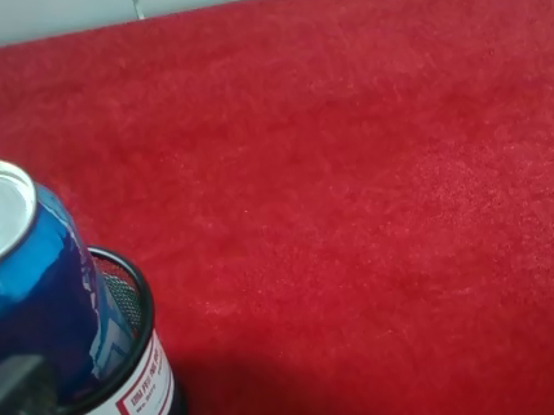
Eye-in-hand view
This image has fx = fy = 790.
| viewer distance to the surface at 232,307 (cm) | 45.8 |
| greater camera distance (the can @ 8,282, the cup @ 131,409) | cup |
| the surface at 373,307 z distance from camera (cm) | 44.7 |
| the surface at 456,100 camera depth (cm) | 55.5 |
